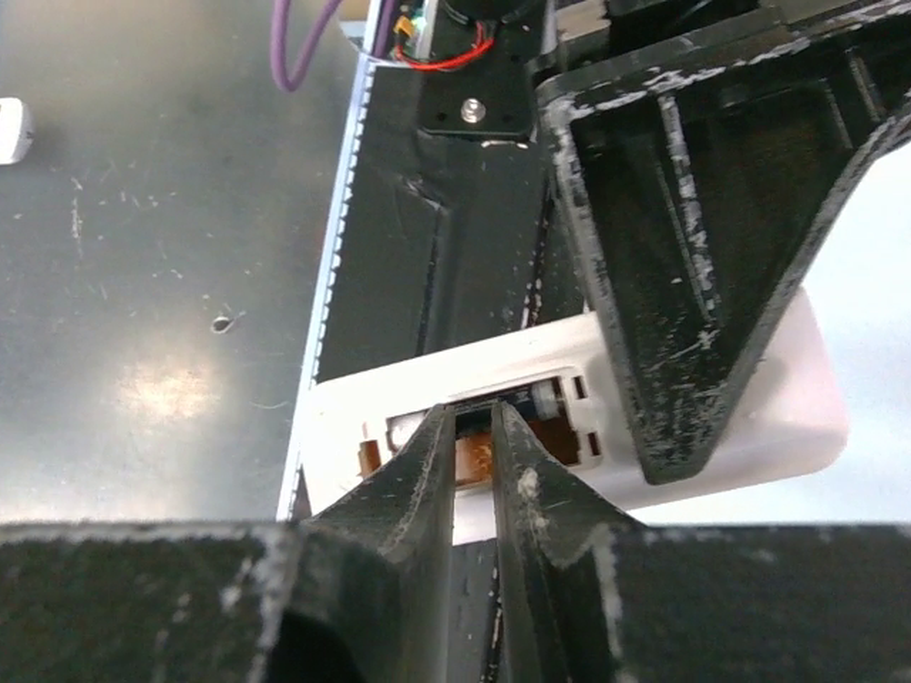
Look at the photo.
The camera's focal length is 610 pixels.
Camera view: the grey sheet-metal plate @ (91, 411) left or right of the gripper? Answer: Left, that's it.
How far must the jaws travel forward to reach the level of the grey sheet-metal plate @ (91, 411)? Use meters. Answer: Roughly 0.127 m.
